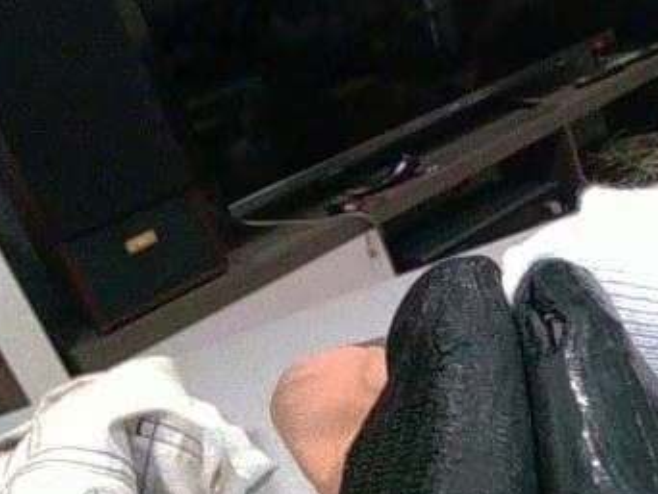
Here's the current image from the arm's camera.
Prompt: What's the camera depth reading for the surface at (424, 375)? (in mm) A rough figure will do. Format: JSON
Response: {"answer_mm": 73}

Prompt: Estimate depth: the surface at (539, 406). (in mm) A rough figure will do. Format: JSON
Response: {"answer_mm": 67}

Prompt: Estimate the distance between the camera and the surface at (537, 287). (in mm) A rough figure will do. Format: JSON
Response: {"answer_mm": 89}

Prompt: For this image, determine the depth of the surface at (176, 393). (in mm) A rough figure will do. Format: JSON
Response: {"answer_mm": 427}

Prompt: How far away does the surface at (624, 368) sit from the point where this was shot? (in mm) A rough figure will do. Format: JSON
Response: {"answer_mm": 68}

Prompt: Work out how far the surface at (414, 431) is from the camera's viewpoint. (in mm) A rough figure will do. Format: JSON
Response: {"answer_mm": 66}

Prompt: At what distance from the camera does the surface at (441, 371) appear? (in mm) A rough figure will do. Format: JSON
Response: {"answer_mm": 71}

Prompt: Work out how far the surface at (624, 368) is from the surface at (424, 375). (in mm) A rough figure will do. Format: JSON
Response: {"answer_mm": 19}

